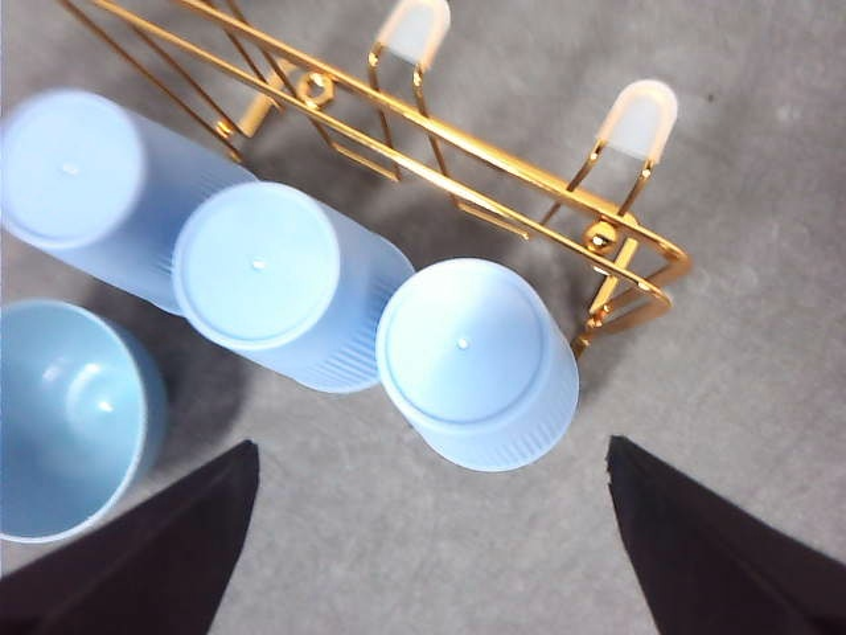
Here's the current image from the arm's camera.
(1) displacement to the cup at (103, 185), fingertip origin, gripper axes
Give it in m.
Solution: Left: 0.112 meters, then up: 0.040 meters, then forward: 0.101 meters
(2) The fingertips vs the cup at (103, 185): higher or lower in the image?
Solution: Lower
